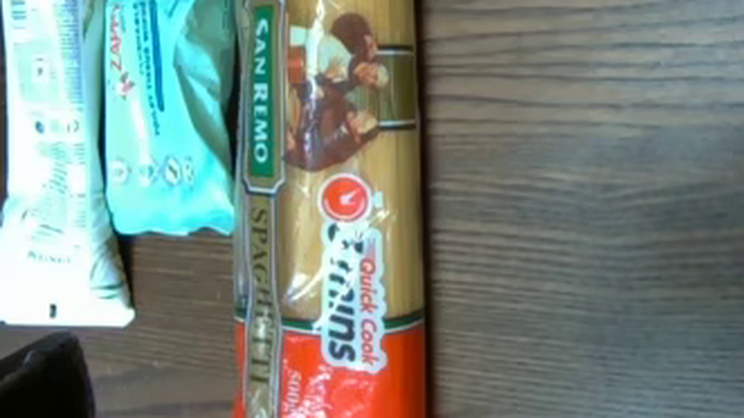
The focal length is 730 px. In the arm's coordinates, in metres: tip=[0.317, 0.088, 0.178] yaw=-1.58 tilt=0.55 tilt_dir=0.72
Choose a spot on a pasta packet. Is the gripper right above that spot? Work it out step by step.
Pasta packet: at (327, 162)
Going straight down, the gripper lands at: (634, 188)
Gap right in the picture: about -0.109 m
Gap up in the picture: about 0.008 m
Picture right, in the arm's axes = (cos(yaw), sin(yaw)) = (cos(-1.58), sin(-1.58)) = (-0.009, -1.000)
Picture up, in the arm's axes = (-sin(yaw), cos(yaw)) = (1.000, -0.009)
Move = gap right * picture right + gap up * picture up = -0.109 * (-0.009, -1.000) + 0.008 * (1.000, -0.009) = (0.009, 0.109) m
New position = tip + move = (0.317, 0.088) + (0.009, 0.109) = (0.326, 0.197) m
Length of the move = sqrt(0.009^2 + 0.109^2) = 0.109 m
Lined up (within 0.02 m)? 0.109 >= 0.02, so no
